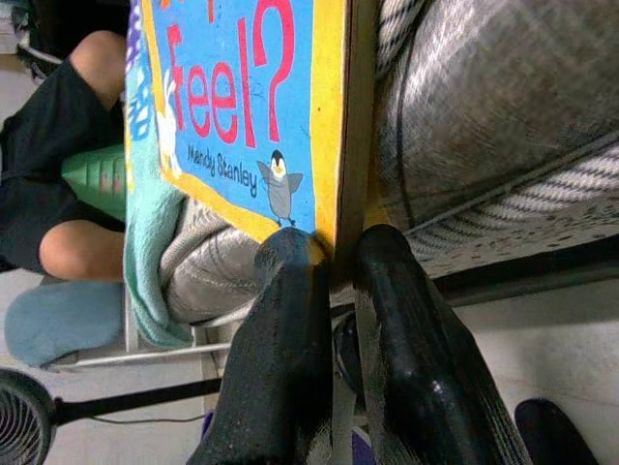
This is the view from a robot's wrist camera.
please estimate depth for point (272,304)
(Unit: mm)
Its depth is about 68 mm.
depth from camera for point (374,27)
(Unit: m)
Point (374,27) sits about 0.075 m away.
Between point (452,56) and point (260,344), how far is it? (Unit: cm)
approx 5.7 cm
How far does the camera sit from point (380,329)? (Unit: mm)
Estimated at 66 mm.
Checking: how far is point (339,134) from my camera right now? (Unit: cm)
Point (339,134) sits about 8.4 cm away.
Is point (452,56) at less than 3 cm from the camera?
No.
